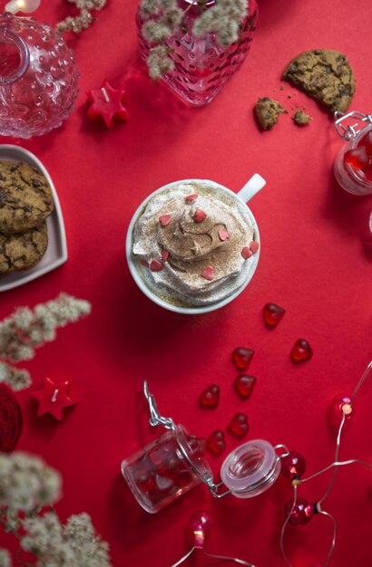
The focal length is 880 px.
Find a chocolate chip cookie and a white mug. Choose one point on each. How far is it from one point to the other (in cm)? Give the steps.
Chocolate chip cookie: pixel (323, 77), depth ≈ 69.5 cm
White mug: pixel (223, 302), depth ≈ 64.1 cm
Gap across the image ≈ 19.5 cm
Depth gap = 69.5 - 64.1 = 5.4 cm
Distance = sqrt(gap across the image^2 + depth gap^2) = sqrt(19.5^2 + 5.4^2) = 20.2 cm
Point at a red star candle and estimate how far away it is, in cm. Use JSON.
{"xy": [107, 104], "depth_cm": 69.0}
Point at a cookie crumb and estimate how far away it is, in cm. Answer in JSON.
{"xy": [268, 111], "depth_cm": 69.2}
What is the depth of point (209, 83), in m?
0.680
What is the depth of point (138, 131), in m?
0.697
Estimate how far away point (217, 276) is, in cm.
62.6
